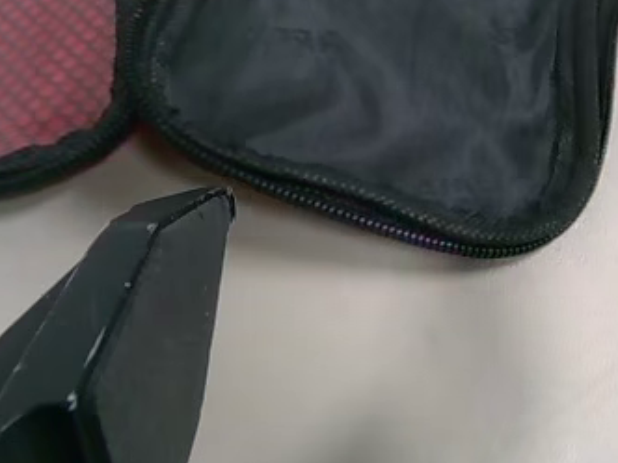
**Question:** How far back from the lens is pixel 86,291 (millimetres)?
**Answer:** 73

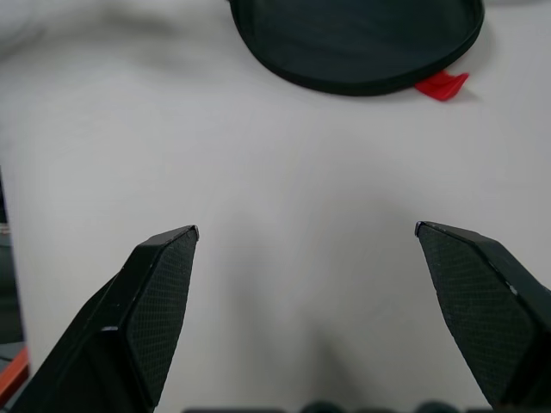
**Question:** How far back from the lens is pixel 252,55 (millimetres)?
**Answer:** 246

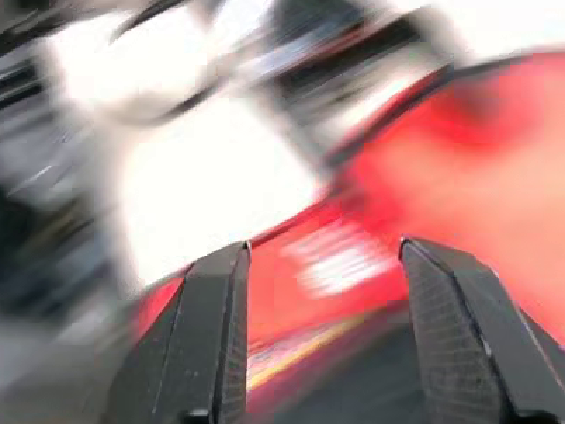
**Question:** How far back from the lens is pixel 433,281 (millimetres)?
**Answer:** 86

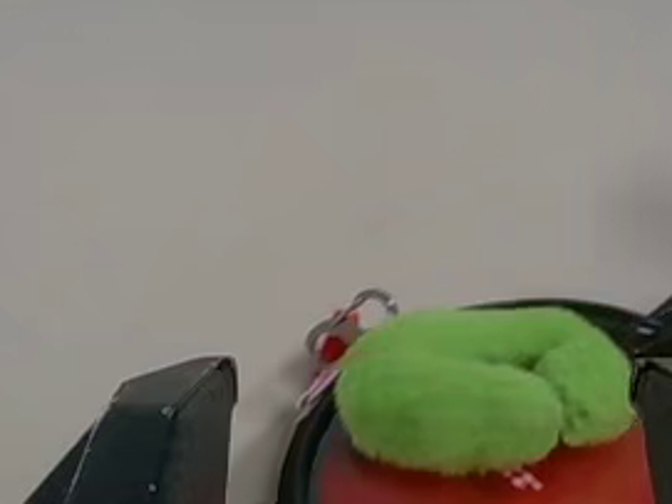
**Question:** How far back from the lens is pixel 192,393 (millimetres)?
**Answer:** 84

